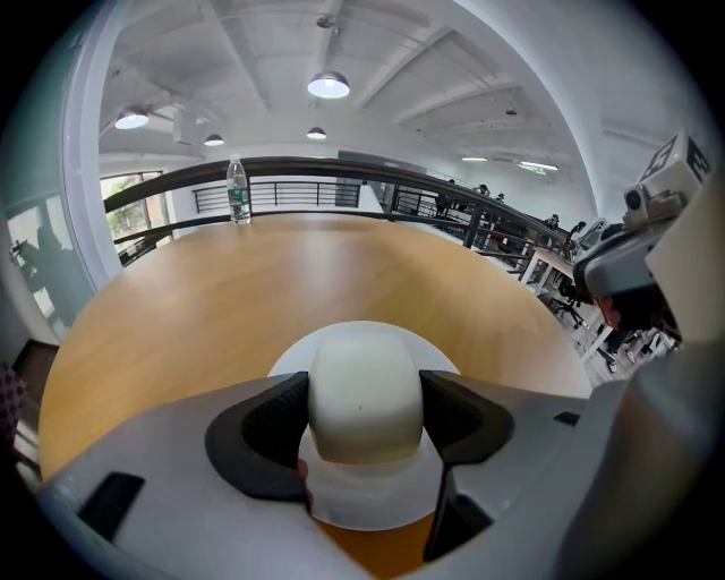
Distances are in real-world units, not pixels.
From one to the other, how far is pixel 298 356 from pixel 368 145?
268.60 inches

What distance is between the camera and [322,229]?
457mm

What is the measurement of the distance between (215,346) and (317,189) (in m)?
6.139

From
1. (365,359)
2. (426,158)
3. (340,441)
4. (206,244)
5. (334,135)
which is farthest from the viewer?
(426,158)

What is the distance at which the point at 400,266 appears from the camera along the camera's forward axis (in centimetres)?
30.3

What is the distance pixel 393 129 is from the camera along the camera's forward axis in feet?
15.136

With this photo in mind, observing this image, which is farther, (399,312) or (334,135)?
(334,135)

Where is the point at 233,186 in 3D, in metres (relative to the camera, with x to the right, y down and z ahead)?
(-0.386, -0.308, 0.402)

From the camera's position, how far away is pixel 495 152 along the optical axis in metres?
4.088

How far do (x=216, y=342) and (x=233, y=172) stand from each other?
54.2 cm

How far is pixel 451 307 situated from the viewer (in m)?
0.216

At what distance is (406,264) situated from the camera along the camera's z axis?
314 mm

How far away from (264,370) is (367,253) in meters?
0.276

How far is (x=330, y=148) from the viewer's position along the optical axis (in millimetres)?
4686

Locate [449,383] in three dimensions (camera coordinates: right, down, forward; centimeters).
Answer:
(3.9, 4.3, 6.5)

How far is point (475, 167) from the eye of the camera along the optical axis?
5.375m

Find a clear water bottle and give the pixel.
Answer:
(238, 189)

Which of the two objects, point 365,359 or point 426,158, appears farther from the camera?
point 426,158
